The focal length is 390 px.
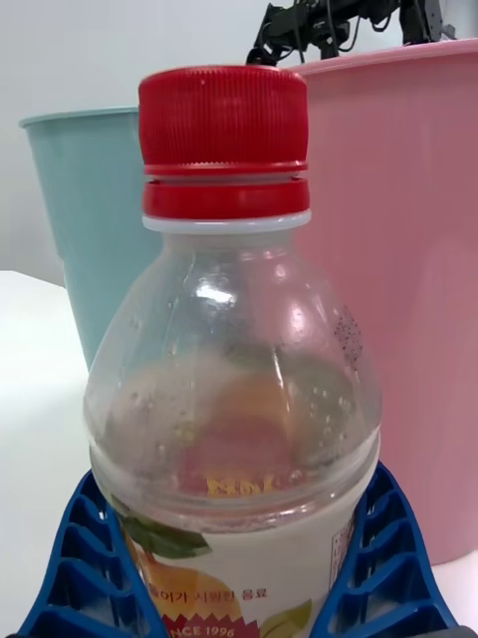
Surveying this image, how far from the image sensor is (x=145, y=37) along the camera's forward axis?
1.442 m

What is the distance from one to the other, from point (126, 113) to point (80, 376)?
10.48 inches

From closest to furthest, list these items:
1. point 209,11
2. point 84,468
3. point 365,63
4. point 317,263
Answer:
point 365,63
point 317,263
point 84,468
point 209,11

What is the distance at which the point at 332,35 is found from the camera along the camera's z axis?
0.637 meters

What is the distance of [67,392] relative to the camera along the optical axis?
36.0 cm

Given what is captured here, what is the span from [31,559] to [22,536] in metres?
0.019

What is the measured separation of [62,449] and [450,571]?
25.6cm

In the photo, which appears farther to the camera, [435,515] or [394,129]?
[435,515]

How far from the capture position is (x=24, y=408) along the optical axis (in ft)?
1.114

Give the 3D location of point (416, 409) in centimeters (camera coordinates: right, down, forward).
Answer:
(7.1, 3.4, 15.3)

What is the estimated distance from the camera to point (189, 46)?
62.91 inches

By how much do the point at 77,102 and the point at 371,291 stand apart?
1498mm

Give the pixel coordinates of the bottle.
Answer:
[234, 379]

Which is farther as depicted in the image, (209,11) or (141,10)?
(209,11)

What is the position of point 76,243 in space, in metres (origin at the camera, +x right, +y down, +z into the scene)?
(-0.097, -0.048, 0.239)

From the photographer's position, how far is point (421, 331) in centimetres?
14.0

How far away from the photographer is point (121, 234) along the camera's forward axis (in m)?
0.225

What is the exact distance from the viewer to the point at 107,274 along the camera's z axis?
0.239 meters
